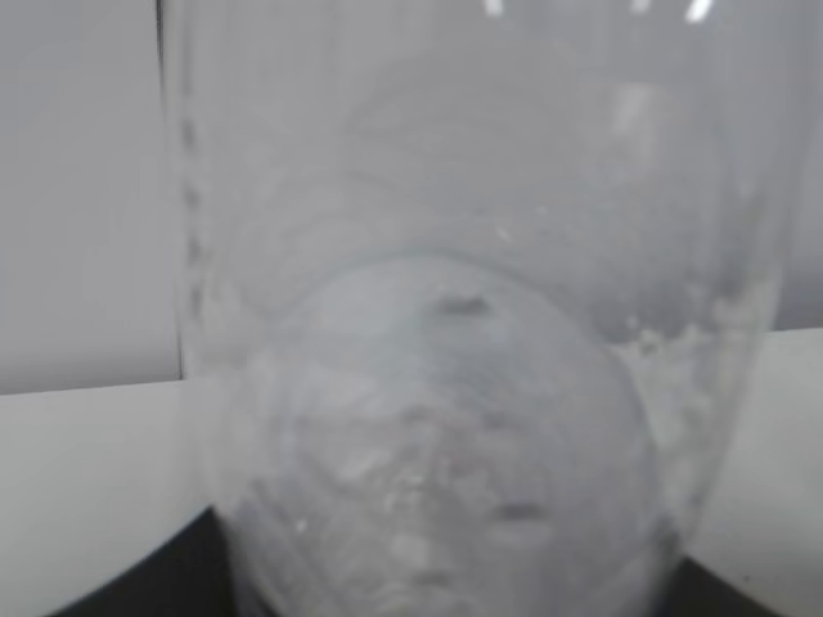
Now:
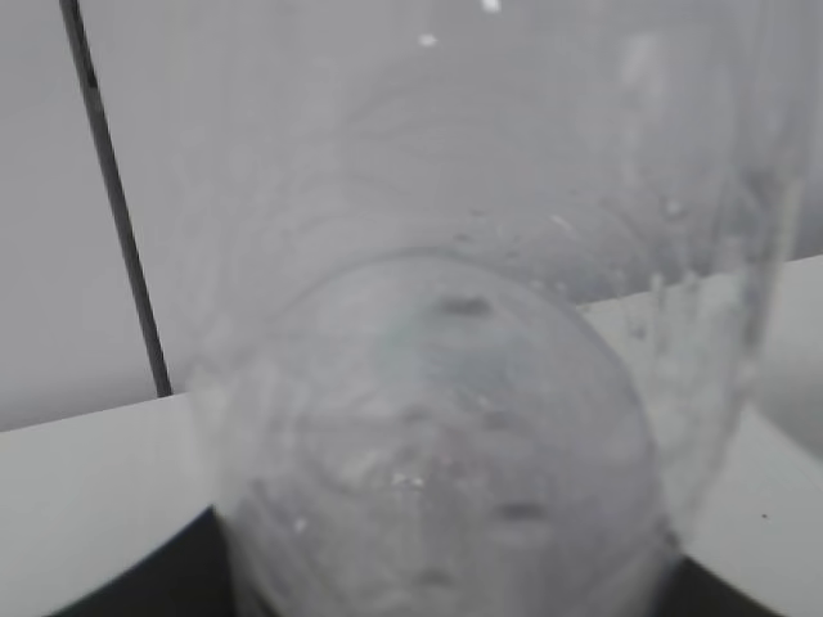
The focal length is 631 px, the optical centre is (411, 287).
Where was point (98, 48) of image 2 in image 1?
[179, 52]
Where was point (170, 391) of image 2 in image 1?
[188, 376]
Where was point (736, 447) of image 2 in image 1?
[720, 518]
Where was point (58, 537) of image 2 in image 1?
[73, 508]
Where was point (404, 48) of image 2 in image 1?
[465, 90]
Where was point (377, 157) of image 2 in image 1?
[422, 188]
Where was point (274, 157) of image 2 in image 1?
[325, 175]
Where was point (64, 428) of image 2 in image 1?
[87, 400]
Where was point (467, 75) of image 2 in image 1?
[519, 123]
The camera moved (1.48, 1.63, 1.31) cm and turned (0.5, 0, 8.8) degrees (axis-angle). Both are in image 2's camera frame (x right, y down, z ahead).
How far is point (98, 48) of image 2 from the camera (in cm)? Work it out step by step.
Same point in image 1: (179, 52)
Lens distortion: small
Corrected for the turn = (179, 52) rotated by (-0.5, 0, -8.8) degrees = (147, 96)
Disparity in x = 147 − 98 = 49 px
Pixels from centre = 147 − 411 = -264 px
Depth = (focal length × move right − pixels from centre × move ahead) / disparity = (631 × 1.48 − (-264) × 1.31) / 49 = (933.88 − (-345.84)) / 49 = 1279.72 / 49 = 26.1 cm
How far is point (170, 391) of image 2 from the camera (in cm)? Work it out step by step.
Same point in image 1: (188, 376)
Lens distortion: small
Corrected for the turn = (188, 376) rotated by (-0.5, 0, -8.8) degrees = (204, 415)
Disparity in x = 204 − 170 = 34 px
Pixels from centre = 204 − 411 = -207 px
Depth = (focal length × move right − pixels from centre × move ahead) / disparity = (631 × 1.48 − (-207) × 1.31) / 34 = (933.88 − (-271.17)) / 34 = 1205.05 / 34 = 35.4 cm
